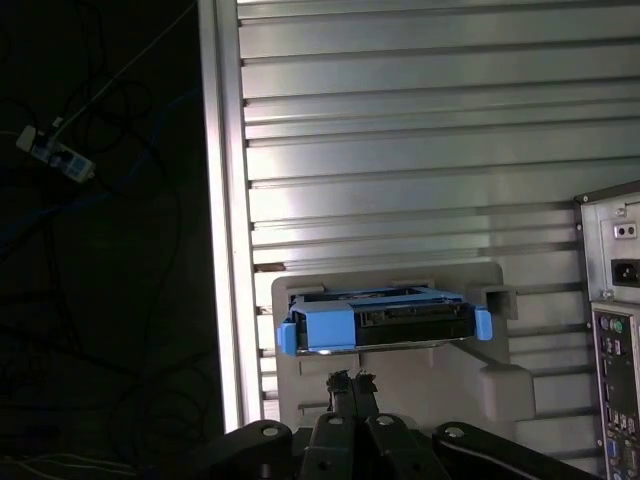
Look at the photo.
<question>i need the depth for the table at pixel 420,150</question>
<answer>about 38.2 cm</answer>
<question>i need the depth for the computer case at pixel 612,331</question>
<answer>about 34.3 cm</answer>
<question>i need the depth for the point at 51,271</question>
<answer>about 117.6 cm</answer>
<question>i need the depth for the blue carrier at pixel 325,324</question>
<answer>about 21.5 cm</answer>
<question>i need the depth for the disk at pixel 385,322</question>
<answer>about 22.0 cm</answer>
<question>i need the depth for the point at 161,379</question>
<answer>about 118.5 cm</answer>
